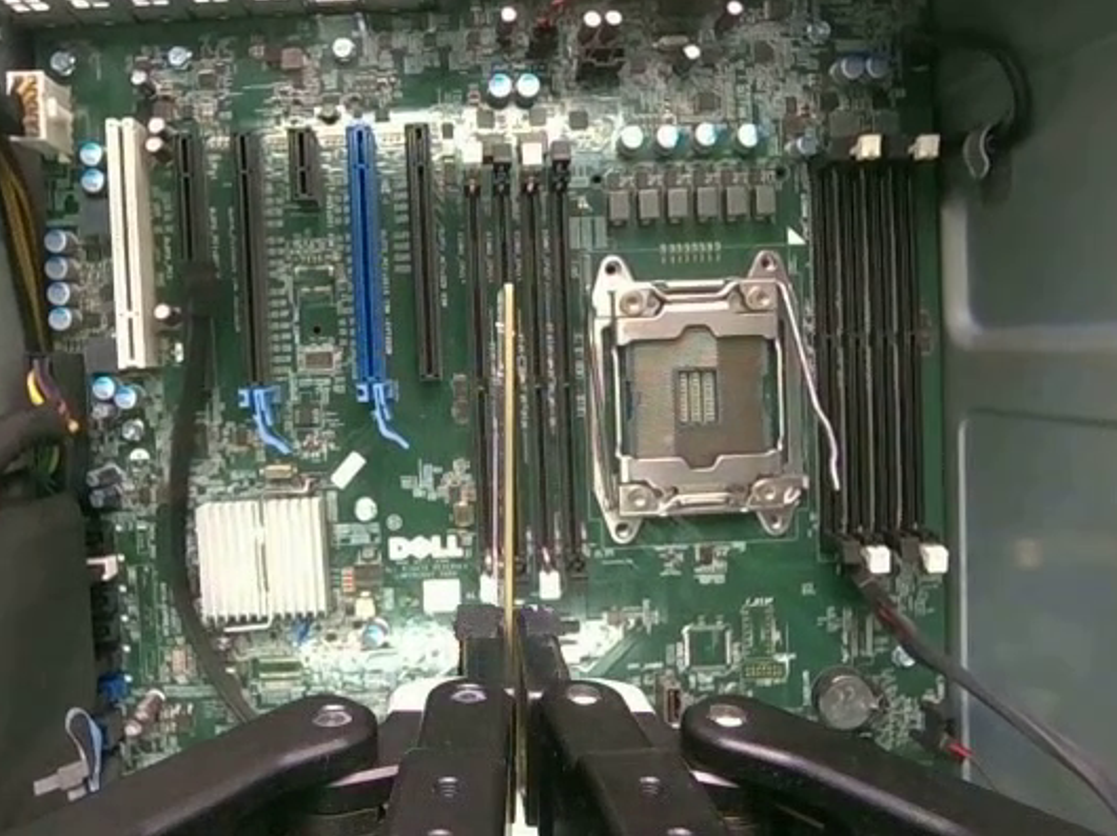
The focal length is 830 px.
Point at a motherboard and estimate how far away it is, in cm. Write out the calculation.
Location: (589, 257)
Endpoints: (89, 371), (935, 338)
Span in the image = √((935 - 89)² + (371 - 338)²) = 847 px
Actual span ≈ 30.6 cm
Distance from the camera = focal length · actual span / span in the image = 830 · 30.6 / 847 = 30.0 cm
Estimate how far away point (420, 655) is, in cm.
30.3
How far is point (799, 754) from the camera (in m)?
0.093
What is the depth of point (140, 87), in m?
0.290
